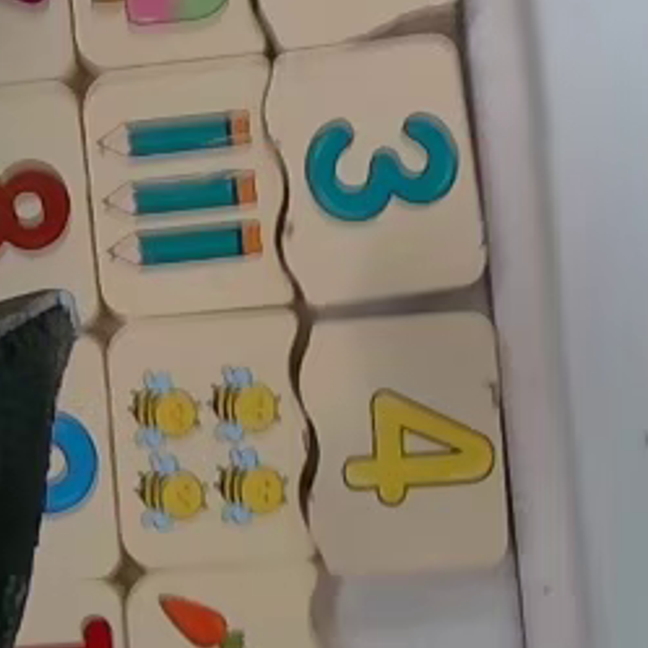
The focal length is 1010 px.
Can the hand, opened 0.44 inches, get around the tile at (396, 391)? No.
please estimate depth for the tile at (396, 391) Approximately 5.6 inches.
